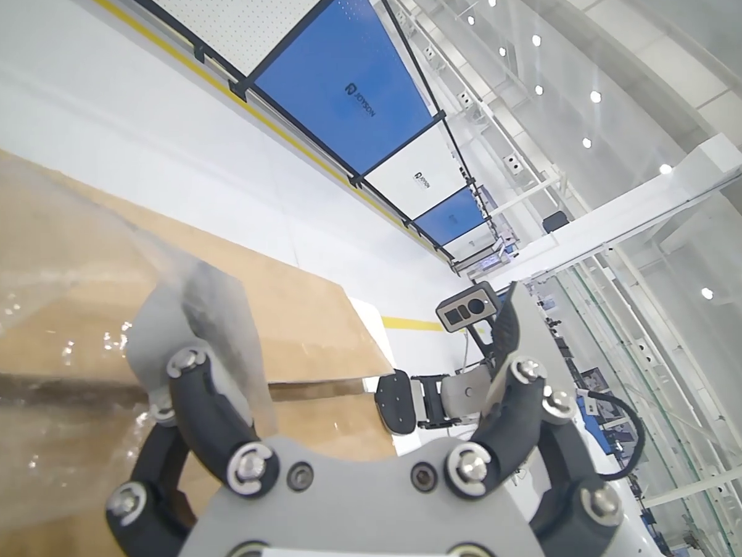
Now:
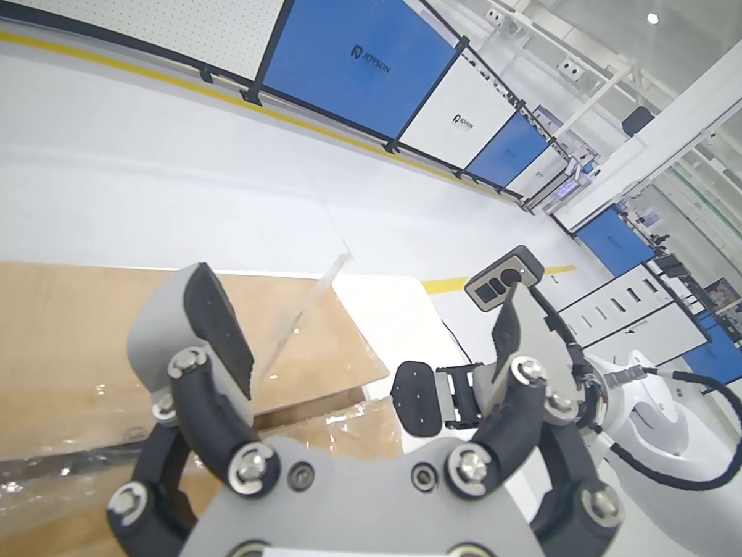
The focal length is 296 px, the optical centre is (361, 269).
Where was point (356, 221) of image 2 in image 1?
[311, 240]
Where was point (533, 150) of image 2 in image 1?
[471, 222]
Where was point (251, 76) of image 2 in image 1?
[246, 72]
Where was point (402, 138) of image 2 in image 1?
[367, 176]
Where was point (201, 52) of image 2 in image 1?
[204, 31]
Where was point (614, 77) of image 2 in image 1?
[545, 181]
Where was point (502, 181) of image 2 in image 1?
[441, 240]
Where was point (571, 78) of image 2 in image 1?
[512, 171]
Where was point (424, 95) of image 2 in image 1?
[395, 146]
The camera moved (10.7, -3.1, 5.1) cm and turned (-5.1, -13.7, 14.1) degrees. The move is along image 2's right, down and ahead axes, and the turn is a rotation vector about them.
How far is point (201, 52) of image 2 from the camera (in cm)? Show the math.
Match in image 1: (204, 31)
Lens distortion: too large to triangulate
Estimated depth ≈ 174.6 cm
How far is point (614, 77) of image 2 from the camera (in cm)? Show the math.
Match in image 1: (545, 181)
Lens distortion: too large to triangulate
Estimated depth ≈ 455.4 cm
